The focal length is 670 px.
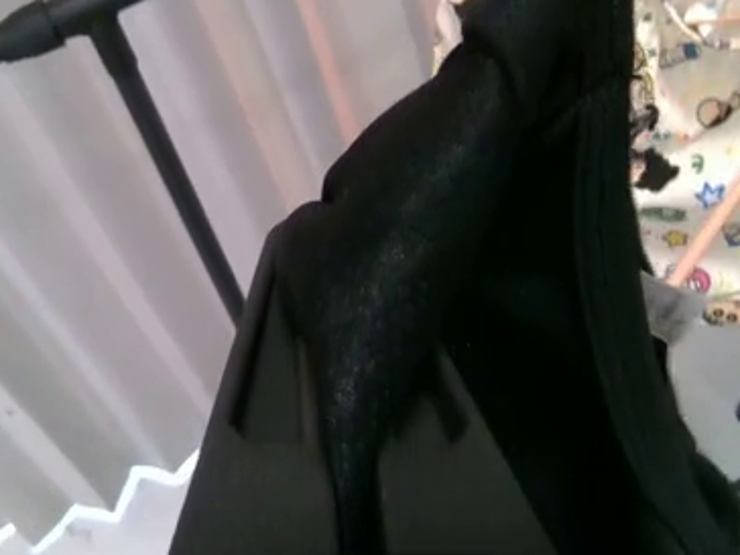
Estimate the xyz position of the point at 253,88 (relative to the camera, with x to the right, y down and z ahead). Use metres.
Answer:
(-0.198, -0.319, 1.085)

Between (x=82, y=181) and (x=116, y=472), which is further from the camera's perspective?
(x=116, y=472)

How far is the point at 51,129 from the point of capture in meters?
1.00

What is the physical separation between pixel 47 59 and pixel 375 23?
1.752 feet

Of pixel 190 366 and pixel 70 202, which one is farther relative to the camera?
pixel 190 366

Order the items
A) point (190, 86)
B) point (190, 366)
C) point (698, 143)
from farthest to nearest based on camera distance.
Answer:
point (190, 366) > point (190, 86) > point (698, 143)

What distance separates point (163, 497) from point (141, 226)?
66.8 centimetres

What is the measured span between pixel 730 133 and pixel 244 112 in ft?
2.37

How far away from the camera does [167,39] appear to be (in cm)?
99.0

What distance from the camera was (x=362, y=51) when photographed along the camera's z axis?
112.0 cm

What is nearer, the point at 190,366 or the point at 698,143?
the point at 698,143

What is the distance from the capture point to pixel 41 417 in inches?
51.32

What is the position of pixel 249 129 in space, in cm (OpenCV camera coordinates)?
(-21.2, -25.8, 112.0)

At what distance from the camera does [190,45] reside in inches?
39.66

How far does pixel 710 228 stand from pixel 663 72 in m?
0.16

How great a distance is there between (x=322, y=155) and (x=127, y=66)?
0.75 metres

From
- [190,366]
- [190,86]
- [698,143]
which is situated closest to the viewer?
[698,143]

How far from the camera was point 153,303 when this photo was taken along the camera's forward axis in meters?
1.25

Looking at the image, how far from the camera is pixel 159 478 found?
1.49 meters

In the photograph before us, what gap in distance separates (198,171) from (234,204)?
0.312ft

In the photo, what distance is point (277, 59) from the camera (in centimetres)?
107.4

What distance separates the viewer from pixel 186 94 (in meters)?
1.05

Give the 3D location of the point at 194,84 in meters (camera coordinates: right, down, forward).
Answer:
(-0.290, -0.318, 1.044)
